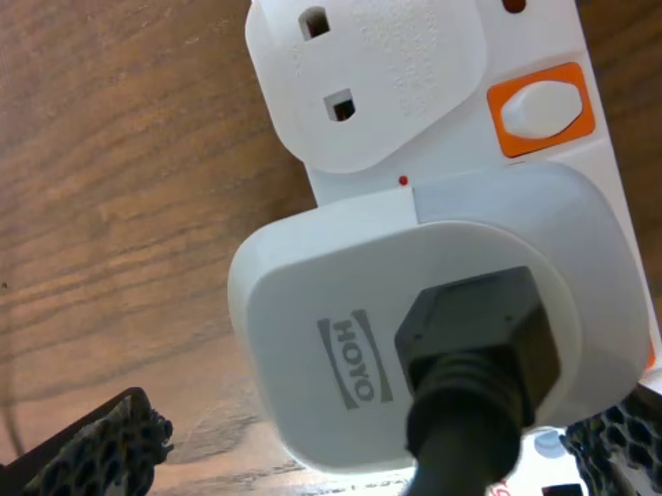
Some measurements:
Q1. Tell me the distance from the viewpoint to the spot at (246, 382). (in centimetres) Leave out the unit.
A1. 14.9

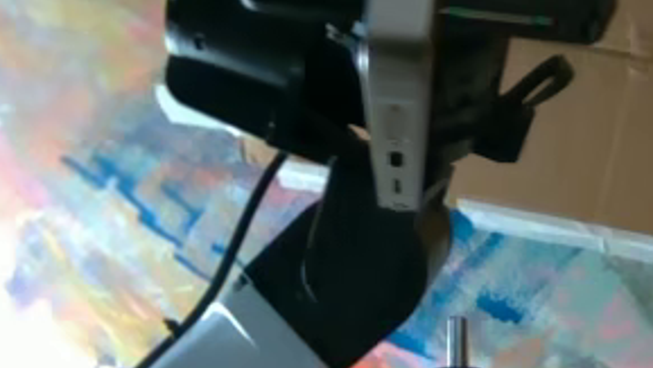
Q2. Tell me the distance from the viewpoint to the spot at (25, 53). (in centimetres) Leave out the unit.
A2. 95.7

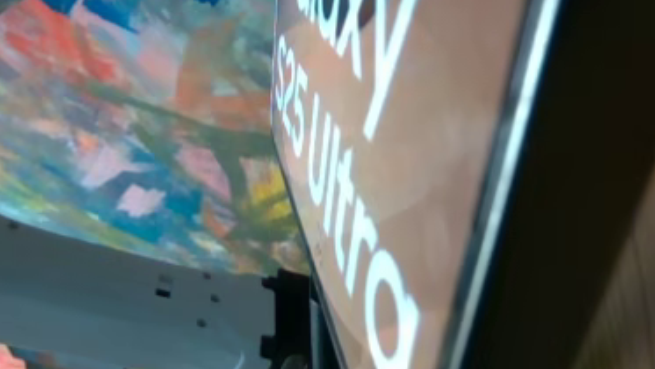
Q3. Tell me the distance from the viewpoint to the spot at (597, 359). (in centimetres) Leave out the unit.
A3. 31.3

